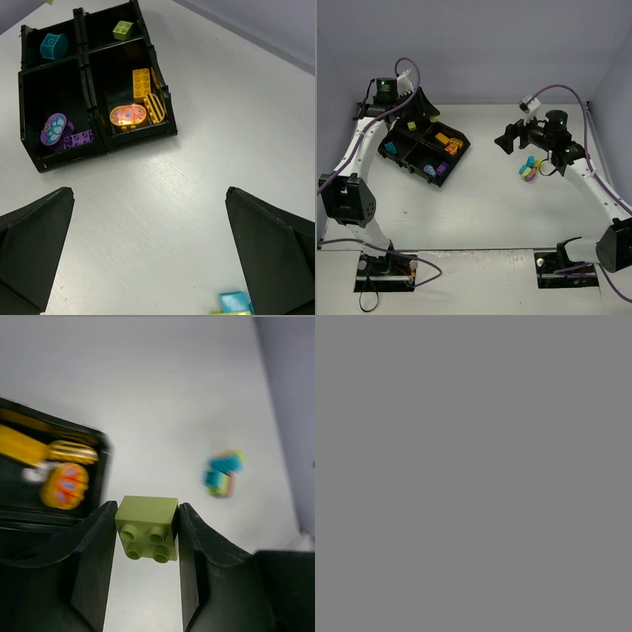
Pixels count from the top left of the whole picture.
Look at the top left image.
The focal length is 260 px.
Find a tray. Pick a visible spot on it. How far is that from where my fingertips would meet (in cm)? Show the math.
Where the fingertips would meet: pixel (148, 192), depth ≈ 14.9 cm
Tray: pixel (105, 149), depth ≈ 42.2 cm
Forward = object depth - fingertip depth = 42.2 - 14.9 = 27.3 cm
Right of the fingertips ≈ -6.9 cm
Down from the fingertips ≈ -3.1 cm
Straight-line distance = √(forward² + right² + down²) = √(27.3² + (-6.9)² + (-3.1)²) = 28.3 cm
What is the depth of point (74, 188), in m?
0.438
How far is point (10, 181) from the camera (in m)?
0.462
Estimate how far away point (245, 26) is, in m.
0.533
